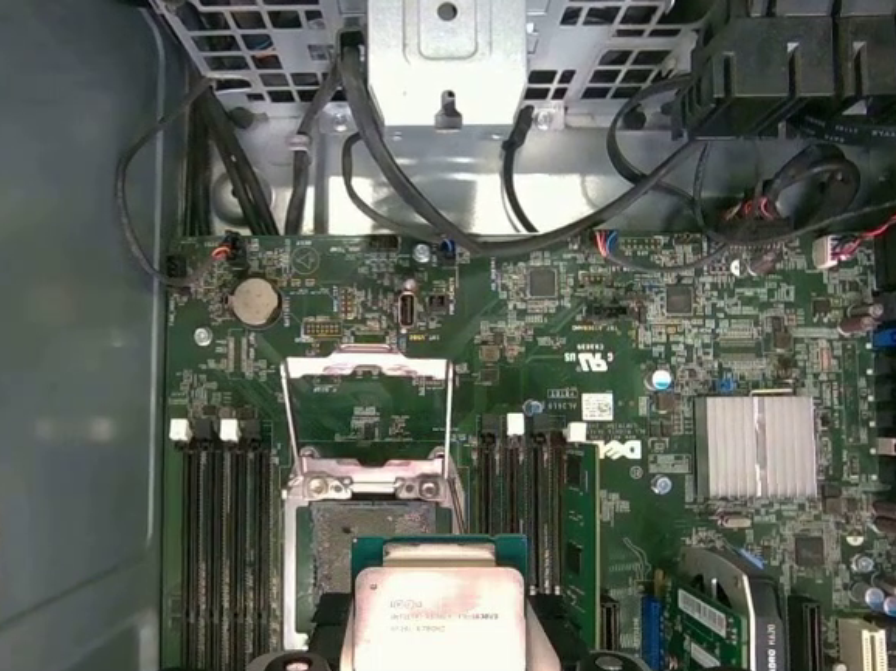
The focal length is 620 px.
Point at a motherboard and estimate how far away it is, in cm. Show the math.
Pixel: (667, 426)
Edge pixels: (164, 466), (883, 487)
Span in the image = √((883 − 164)² + (487 − 466)²) = 719 px
True span ≈ 30.3 cm
Depth = focal length × true span ÷ span in the image = 620 × 30.3 ÷ 719 = 26.1 cm
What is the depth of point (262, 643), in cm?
25.5
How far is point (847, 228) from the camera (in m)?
0.262
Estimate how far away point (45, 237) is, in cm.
18.3
